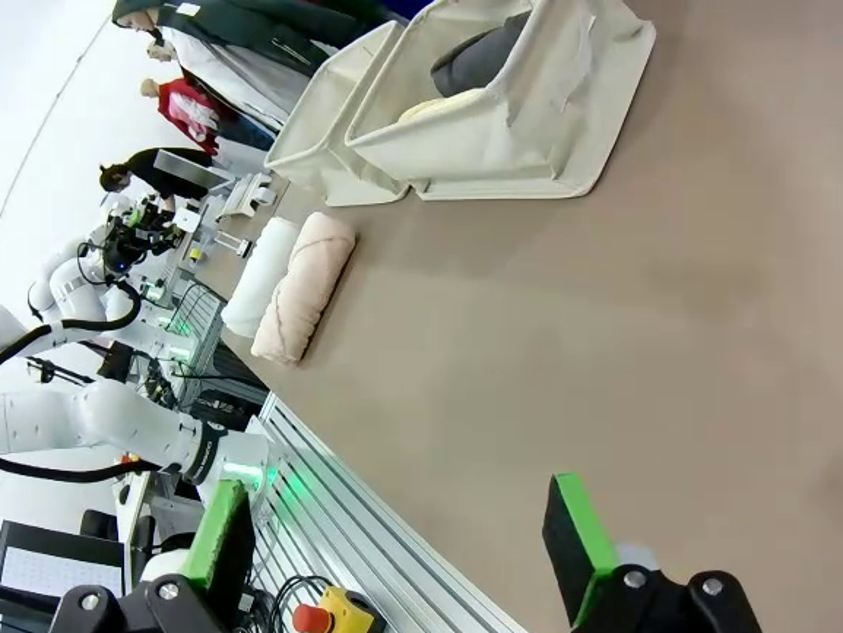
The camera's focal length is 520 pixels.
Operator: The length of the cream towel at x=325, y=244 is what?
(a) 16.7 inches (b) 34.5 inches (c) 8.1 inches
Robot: c
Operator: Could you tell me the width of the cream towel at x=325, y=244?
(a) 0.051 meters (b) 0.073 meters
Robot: b
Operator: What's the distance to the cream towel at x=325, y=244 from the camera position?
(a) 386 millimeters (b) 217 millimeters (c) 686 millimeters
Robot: c
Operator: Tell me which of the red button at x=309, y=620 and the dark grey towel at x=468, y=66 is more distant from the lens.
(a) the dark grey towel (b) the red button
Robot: b
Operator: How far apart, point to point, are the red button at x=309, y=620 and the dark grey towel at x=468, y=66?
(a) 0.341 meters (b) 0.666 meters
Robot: b
